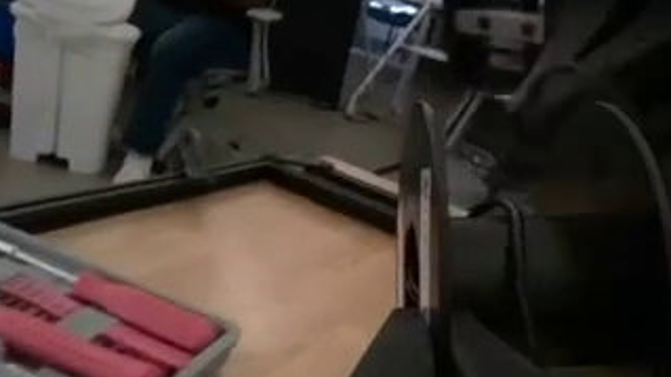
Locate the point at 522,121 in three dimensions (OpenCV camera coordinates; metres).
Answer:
(0.047, -0.017, 0.171)

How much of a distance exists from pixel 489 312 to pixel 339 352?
326 millimetres

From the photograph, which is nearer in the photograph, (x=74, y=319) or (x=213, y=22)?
(x=74, y=319)

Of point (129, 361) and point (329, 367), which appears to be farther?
point (329, 367)

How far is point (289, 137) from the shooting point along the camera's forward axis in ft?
11.892

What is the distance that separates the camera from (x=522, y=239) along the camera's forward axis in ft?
0.440

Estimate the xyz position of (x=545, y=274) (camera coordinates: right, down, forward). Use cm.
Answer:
(4.2, 1.7, 13.2)

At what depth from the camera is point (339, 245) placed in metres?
0.624

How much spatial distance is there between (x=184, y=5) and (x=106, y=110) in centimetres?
53.7

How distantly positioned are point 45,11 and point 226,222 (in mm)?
2277

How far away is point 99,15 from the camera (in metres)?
2.562

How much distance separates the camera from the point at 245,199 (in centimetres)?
67.9

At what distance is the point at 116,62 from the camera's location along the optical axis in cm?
262.5

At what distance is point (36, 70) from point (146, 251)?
2.442 metres

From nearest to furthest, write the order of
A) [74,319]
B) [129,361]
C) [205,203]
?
[129,361], [74,319], [205,203]

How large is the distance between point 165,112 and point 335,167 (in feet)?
6.894

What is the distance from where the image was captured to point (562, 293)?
5.14 inches

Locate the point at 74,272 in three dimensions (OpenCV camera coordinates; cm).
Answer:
(-15.6, 5.1, 41.7)

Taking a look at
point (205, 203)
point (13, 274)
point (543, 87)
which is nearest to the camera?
point (543, 87)

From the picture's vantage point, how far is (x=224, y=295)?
48.1 centimetres

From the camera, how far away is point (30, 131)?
279.9 cm

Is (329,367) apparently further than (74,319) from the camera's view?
Yes

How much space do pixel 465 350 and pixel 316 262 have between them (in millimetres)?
489
